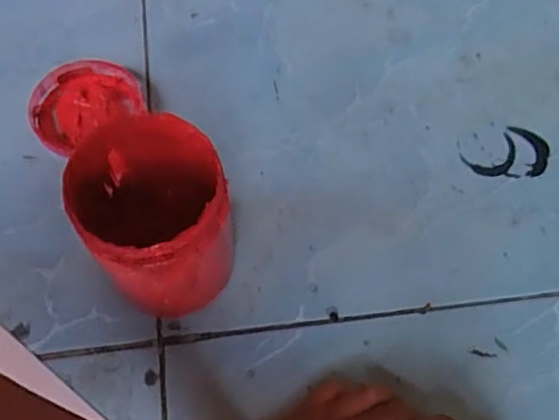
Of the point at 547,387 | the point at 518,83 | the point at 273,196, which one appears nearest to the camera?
the point at 547,387

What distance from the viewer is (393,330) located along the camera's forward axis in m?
0.427

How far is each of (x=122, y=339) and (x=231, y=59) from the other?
0.253m

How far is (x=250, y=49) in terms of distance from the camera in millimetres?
521

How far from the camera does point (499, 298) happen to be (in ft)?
1.442

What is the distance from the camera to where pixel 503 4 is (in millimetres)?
563

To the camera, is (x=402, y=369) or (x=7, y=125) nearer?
(x=402, y=369)

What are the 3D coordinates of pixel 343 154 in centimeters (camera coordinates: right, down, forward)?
(5.3, -4.6, 48.7)

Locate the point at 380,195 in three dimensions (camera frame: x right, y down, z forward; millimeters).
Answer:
(81, -12, 470)

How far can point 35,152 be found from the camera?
47.6 centimetres

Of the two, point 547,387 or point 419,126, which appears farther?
point 419,126

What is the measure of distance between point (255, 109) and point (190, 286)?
193mm

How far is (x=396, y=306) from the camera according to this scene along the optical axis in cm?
43.4

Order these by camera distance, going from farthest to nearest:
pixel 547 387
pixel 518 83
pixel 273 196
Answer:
pixel 518 83
pixel 273 196
pixel 547 387

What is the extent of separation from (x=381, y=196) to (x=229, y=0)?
23.3 cm

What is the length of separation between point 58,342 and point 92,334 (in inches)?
0.93

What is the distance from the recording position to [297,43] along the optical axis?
1.716ft

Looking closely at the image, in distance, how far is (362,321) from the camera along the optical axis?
0.429m

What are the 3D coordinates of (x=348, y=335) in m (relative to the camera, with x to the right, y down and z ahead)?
(0.050, 0.090, 0.424)

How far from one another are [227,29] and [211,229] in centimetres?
26.7

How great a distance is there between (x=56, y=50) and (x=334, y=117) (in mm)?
247

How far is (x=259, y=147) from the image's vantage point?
48.4 cm
